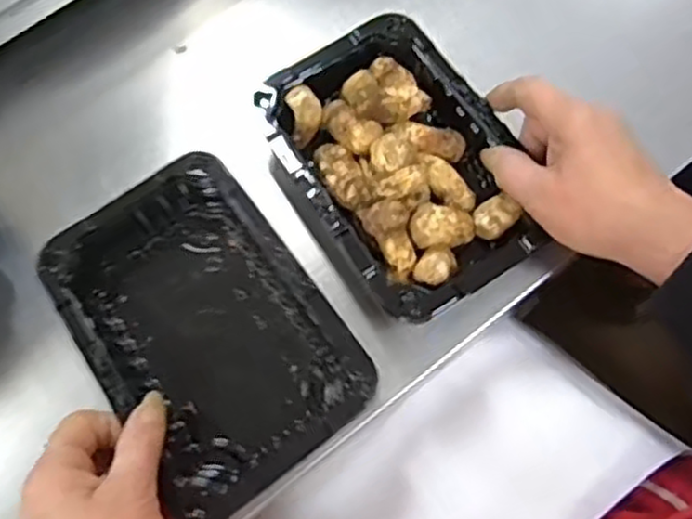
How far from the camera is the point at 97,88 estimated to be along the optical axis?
0.52 m

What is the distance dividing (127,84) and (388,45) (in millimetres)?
195

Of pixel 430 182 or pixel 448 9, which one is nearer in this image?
pixel 430 182

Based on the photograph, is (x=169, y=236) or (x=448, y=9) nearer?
(x=169, y=236)

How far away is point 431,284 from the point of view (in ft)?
1.39

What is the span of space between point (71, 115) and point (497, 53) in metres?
0.31

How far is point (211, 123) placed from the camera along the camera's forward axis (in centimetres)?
52.2

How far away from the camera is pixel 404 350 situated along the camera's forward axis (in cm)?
45.1

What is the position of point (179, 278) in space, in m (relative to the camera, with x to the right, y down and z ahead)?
(-0.105, 0.010, 0.464)

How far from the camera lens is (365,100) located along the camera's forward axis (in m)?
0.46

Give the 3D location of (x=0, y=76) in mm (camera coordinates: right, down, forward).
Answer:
(-249, -133, 518)

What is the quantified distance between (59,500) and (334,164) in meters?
0.24

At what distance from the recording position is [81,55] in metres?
0.53

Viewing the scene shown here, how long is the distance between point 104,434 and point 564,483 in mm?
256

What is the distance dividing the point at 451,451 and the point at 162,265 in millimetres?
212

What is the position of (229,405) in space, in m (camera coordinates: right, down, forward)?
(-0.070, 0.085, 0.447)

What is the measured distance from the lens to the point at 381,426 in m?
0.47

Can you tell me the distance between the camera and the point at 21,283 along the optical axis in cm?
47.9

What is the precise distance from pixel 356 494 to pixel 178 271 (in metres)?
0.17

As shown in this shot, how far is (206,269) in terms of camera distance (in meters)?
0.47
